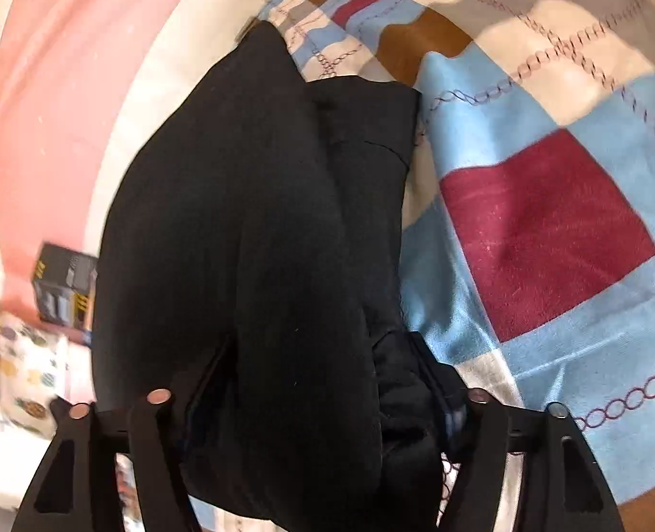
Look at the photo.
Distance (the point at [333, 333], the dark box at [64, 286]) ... 45.1 inches
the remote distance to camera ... not in view
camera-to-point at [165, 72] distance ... 18.8 inches
